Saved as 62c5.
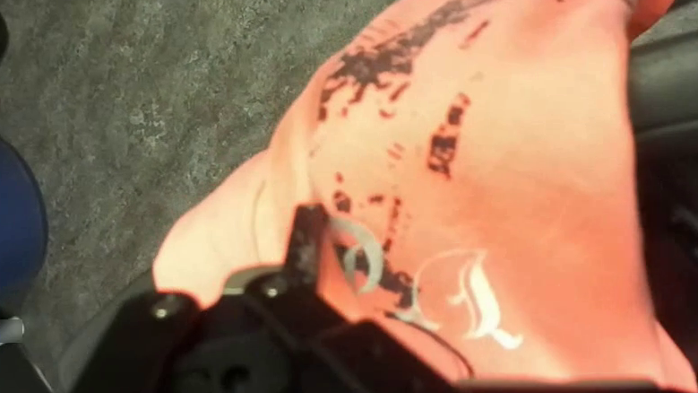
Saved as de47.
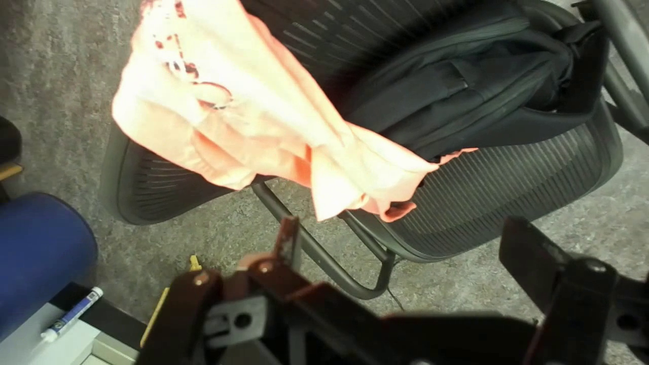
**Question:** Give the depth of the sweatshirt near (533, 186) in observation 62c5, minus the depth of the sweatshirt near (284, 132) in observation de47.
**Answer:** -0.15 m.

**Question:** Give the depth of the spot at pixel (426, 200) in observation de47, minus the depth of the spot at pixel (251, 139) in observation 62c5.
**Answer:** -0.62 m.

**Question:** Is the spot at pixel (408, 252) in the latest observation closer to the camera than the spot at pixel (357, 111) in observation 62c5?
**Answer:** No.

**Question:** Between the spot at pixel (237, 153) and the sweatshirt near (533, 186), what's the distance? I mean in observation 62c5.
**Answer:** 1.37 m.

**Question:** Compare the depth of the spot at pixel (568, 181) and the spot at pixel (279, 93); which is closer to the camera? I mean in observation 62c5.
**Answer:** The spot at pixel (568, 181).

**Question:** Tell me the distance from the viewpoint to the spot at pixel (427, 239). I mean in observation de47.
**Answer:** 0.86 m.

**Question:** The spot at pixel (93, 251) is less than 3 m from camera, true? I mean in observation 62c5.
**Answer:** Yes.

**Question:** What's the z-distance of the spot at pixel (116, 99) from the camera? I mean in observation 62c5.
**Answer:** 1.65 m.

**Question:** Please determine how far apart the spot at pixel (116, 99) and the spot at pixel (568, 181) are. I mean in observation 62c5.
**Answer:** 1.66 m.

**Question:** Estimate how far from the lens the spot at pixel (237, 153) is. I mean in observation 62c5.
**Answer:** 1.46 m.

